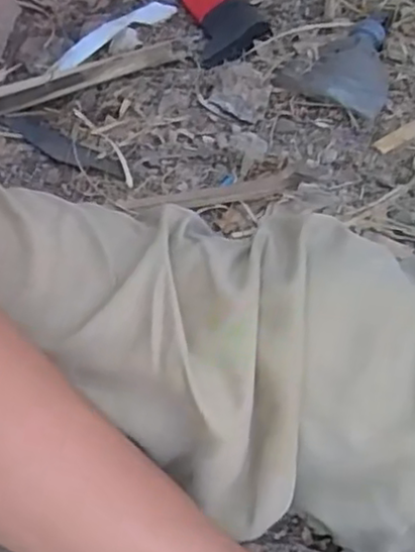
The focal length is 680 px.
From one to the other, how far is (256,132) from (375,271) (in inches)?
12.27

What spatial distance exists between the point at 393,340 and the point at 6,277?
0.629 feet

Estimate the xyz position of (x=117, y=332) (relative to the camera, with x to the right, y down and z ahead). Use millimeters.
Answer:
(-42, 26, 324)

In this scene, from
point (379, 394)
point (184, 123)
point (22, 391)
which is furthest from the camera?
point (184, 123)

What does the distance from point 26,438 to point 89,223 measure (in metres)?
0.125

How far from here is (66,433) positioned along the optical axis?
0.955ft

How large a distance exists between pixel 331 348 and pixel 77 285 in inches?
5.02

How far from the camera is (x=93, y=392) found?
1.085 feet

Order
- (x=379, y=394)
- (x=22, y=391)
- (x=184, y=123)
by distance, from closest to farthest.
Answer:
1. (x=22, y=391)
2. (x=379, y=394)
3. (x=184, y=123)

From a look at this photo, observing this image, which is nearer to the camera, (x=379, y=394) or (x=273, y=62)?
(x=379, y=394)

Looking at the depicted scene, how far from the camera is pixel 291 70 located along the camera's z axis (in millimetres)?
641

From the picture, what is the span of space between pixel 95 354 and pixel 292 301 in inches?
3.77

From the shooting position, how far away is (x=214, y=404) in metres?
0.312

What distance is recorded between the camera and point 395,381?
0.326 meters

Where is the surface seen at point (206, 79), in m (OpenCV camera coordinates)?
(-0.001, -0.195, 0.657)

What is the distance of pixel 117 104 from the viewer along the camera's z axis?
66.3 centimetres

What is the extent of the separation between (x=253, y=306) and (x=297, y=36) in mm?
445

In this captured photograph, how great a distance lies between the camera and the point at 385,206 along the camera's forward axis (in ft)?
1.776

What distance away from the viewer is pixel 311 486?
0.345m

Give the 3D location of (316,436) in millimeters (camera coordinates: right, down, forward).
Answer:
(53, 77, 333)

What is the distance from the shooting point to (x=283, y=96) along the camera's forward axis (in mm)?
634

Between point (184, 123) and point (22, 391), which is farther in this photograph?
point (184, 123)
